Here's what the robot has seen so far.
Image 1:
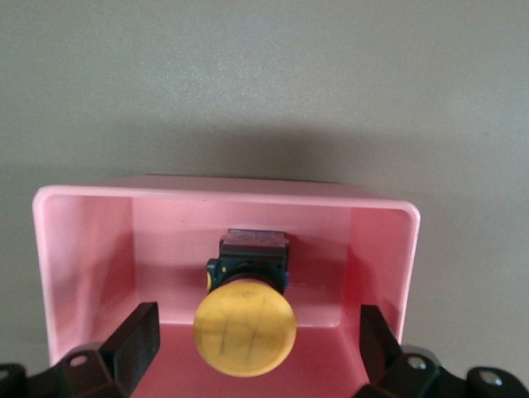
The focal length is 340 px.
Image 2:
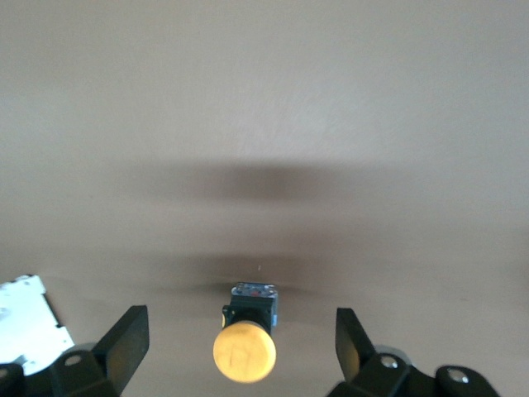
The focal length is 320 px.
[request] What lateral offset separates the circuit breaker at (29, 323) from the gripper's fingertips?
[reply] 0.178 m left
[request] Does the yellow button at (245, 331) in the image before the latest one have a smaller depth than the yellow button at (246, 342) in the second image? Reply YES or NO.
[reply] YES
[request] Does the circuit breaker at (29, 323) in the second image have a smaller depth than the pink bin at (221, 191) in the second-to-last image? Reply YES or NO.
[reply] NO
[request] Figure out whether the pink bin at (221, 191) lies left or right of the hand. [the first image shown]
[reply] Left
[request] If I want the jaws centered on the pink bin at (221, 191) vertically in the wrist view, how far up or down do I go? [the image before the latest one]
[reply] 0.062 m up
